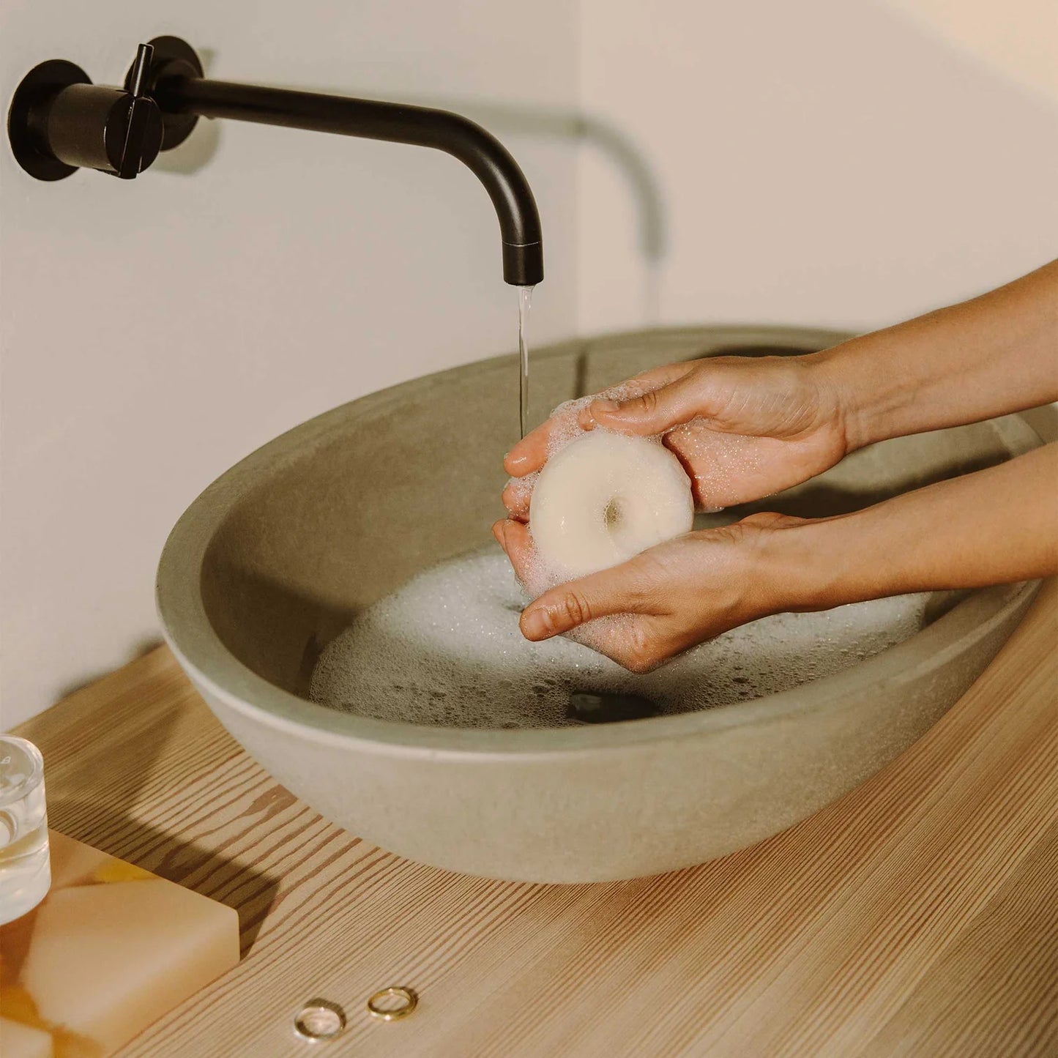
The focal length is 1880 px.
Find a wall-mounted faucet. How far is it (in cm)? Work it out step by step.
Location: (185, 97)
Opposite edges: (16, 92), (523, 177)
Span in pixels = √((523 − 16)² + (177 − 92)²) = 514 px
Actual span ≈ 25.0 cm
Distance = focal length × actual span / span in pixels = 1880 × 25.0 / 514 = 91.4 cm
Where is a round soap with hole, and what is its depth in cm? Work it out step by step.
Location: (608, 504)
Opposite edges: (534, 537), (682, 468)
Span in pixels = √((682 − 534)² + (537 − 468)²) = 163 px
Actual span ≈ 8.5 cm
Distance = focal length × actual span / span in pixels = 1880 × 8.5 / 163 = 98.0 cm
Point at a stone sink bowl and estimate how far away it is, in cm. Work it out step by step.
Location: (532, 779)
Opposite edges: (158, 589), (964, 684)
Span in pixels = √((964 − 158)² + (684 − 589)²) = 812 px
Actual span ≈ 36.1 cm
Distance = focal length × actual span / span in pixels = 1880 × 36.1 / 812 = 83.6 cm
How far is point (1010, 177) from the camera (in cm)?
113.3
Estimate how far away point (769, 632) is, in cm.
105.0
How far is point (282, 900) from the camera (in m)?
0.901
